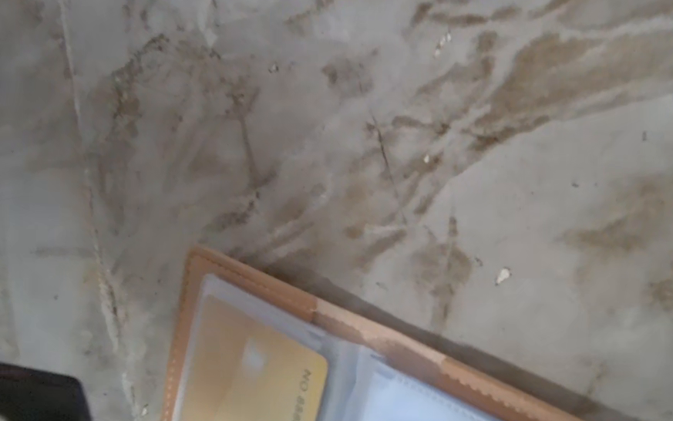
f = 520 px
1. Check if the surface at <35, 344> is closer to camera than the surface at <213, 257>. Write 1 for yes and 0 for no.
0
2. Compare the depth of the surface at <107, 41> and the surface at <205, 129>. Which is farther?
I'd go with the surface at <107, 41>.
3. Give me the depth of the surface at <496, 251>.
I'd estimate 11.8 cm.
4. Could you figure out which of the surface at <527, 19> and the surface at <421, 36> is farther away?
I'd go with the surface at <421, 36>.
